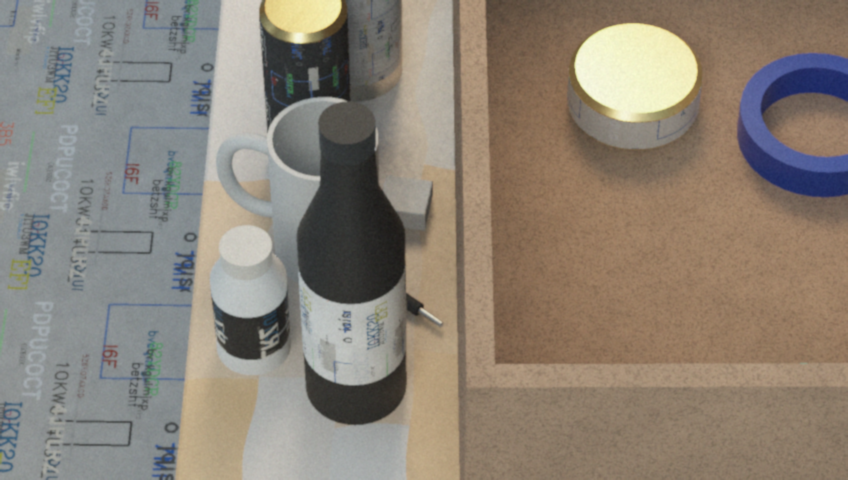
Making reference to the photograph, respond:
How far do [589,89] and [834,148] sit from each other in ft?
0.530

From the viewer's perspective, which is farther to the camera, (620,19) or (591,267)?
(620,19)

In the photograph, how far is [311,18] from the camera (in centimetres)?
151.4

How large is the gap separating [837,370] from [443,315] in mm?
354

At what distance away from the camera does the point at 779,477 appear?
1299 millimetres

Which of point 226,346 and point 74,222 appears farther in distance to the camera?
point 74,222

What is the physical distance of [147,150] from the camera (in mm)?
2849

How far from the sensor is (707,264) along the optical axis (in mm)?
1564

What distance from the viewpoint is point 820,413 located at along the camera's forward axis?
4.119 feet

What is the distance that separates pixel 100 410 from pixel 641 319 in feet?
3.901

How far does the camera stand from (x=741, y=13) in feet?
5.576

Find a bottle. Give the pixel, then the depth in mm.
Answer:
(352,278), 1385 mm

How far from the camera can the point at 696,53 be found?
1.676m

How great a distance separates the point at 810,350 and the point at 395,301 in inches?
10.56

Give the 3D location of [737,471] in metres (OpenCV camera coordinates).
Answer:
(0.159, 0.117, 1.294)

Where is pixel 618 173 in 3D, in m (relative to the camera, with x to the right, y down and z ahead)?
(0.123, -0.042, 1.611)

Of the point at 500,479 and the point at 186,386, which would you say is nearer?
the point at 500,479

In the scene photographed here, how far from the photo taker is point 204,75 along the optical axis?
292.2 centimetres

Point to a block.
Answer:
(410,199)
